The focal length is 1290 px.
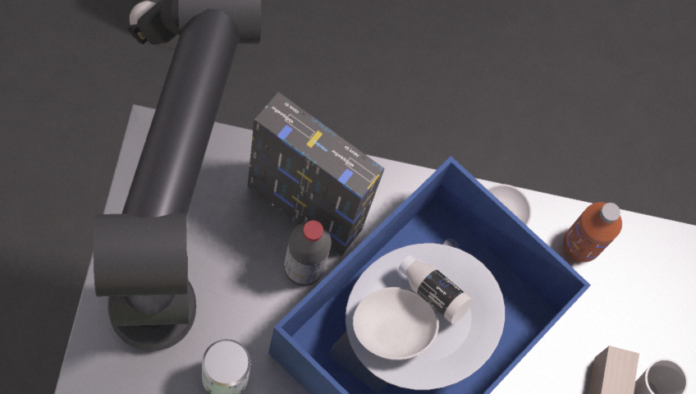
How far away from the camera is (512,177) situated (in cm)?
320.0

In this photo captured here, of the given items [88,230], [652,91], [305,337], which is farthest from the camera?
[652,91]

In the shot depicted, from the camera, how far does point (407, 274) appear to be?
6.612 feet

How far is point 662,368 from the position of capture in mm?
2080

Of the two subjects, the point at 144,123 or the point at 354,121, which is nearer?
the point at 144,123

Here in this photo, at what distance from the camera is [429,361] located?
2.00 metres

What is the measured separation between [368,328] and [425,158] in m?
1.22

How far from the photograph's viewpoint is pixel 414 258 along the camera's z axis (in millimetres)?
2025

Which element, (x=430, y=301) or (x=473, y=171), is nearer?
(x=430, y=301)

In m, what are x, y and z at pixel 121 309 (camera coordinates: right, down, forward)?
(-0.341, 0.169, 1.940)

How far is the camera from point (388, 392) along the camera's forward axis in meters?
2.09

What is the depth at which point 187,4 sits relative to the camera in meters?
1.81

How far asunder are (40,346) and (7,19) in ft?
2.75

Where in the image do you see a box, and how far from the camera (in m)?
(311, 171), 1.939 m

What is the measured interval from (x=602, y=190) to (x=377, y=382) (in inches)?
53.60

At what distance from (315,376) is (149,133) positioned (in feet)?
1.56

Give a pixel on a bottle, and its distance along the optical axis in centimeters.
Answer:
(436, 289), 198.1 centimeters

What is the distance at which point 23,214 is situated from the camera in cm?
303.2

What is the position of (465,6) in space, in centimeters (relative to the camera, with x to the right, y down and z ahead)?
(30.6, -49.6, 335.4)
